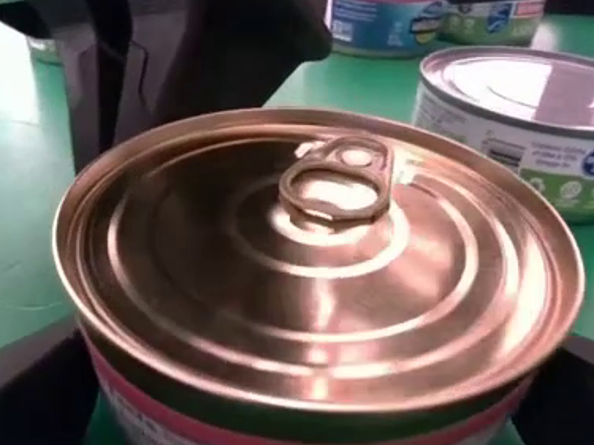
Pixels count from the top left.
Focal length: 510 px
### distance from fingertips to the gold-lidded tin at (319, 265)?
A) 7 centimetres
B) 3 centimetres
B) 3 centimetres

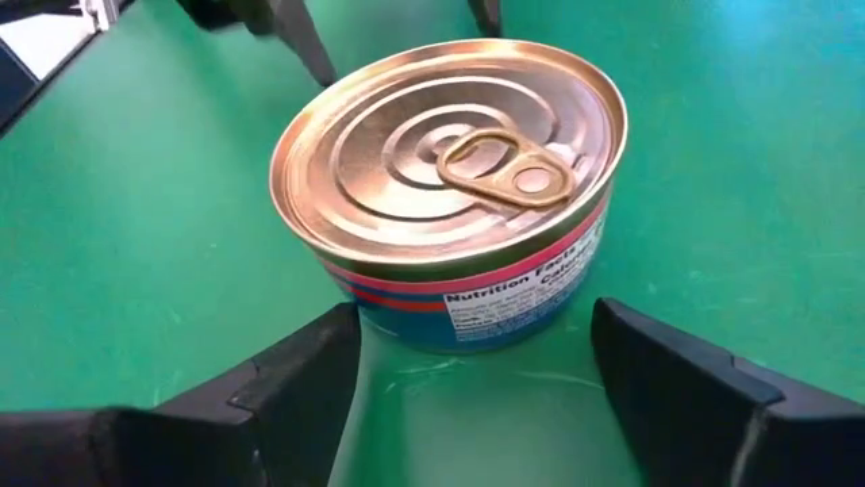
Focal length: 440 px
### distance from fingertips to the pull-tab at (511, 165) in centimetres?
4 centimetres

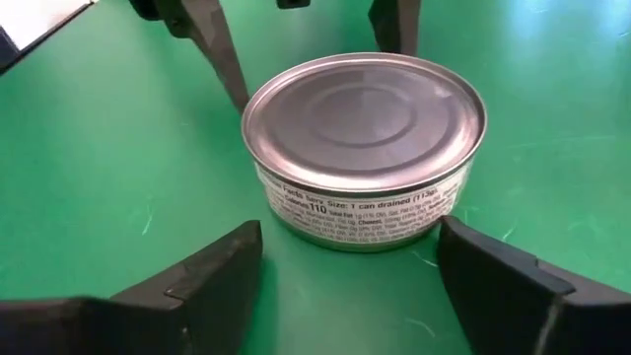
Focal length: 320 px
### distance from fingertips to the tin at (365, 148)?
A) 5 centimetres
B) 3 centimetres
B) 3 centimetres

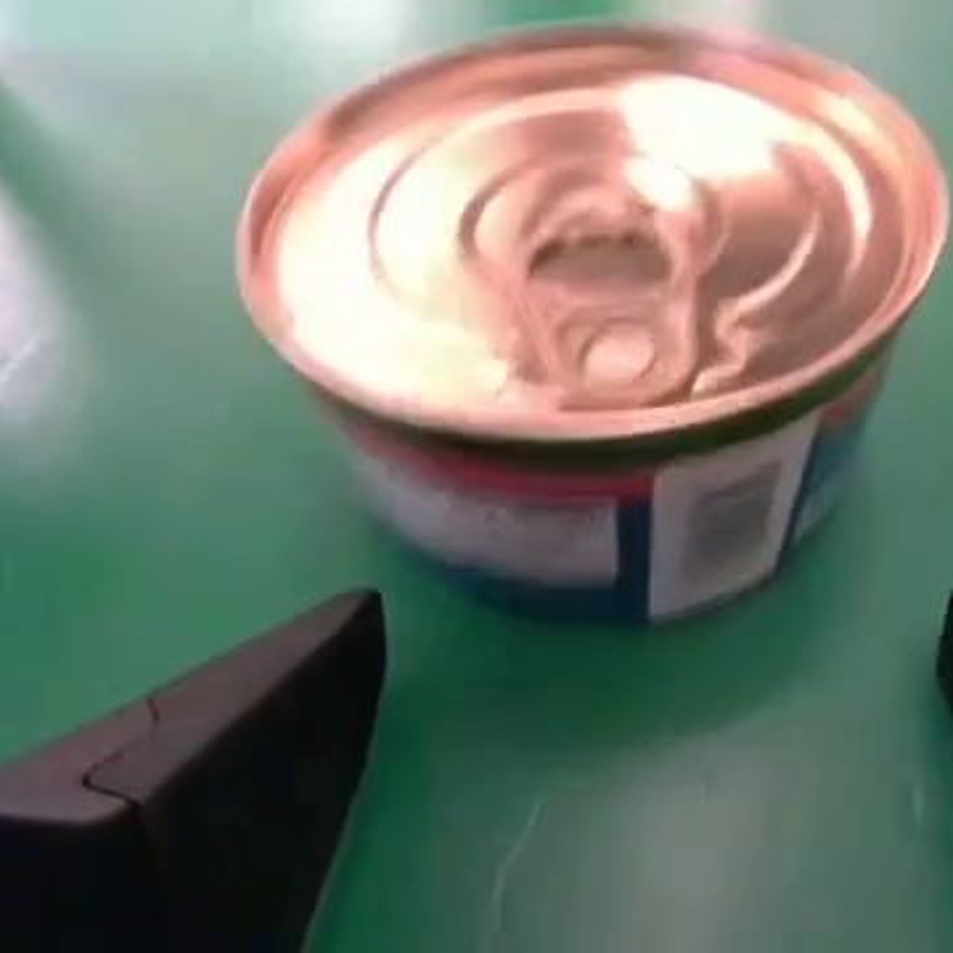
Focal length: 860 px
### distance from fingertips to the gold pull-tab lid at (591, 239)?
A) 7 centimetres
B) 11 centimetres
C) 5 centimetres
C) 5 centimetres

